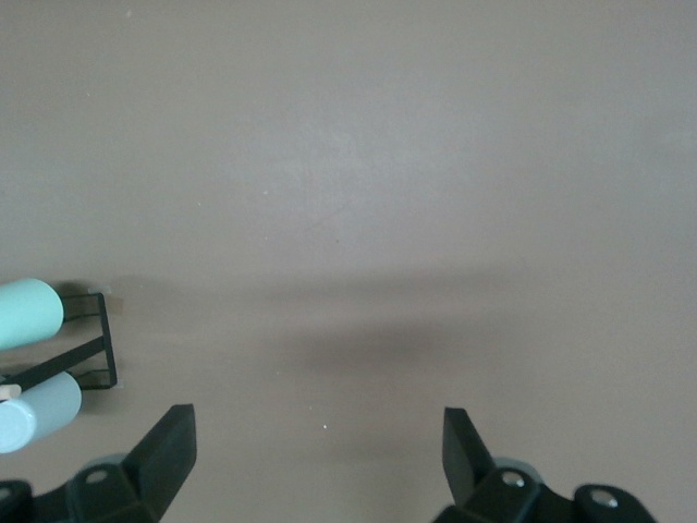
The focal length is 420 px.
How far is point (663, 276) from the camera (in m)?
0.546
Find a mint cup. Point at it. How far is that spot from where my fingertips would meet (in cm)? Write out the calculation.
Where the fingertips would meet: pixel (323, 416), depth: about 16.4 cm
Mint cup: pixel (27, 312), depth: about 44.5 cm
Ahead = object depth - fingertip depth = 44.5 - 16.4 = 28.1 cm
Right of the fingertips: about -33.4 cm
Down from the fingertips: about -0.8 cm
Total distance = sqrt(ahead^2 + right^2 + down^2) = sqrt(28.1^2 + (-33.4)^2 + (-0.8)^2) = 43.7 cm
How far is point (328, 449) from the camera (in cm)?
58.5
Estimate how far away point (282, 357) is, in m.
0.570
